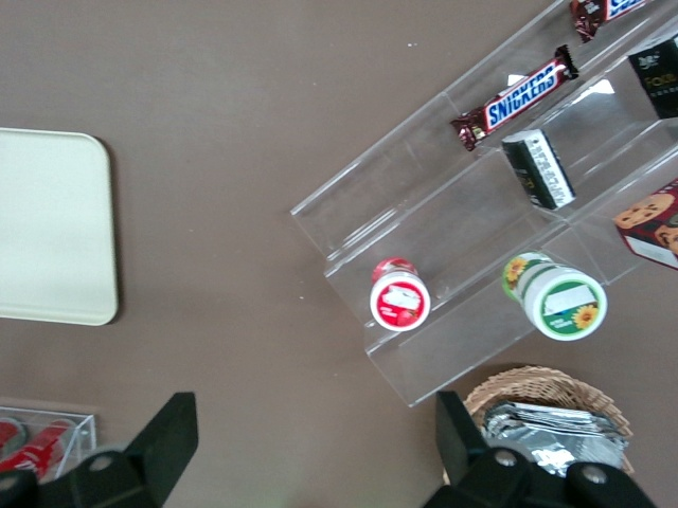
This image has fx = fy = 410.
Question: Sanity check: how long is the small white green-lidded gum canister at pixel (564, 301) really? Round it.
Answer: 0.09 metres.

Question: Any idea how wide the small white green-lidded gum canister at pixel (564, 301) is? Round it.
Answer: 0.05 metres.

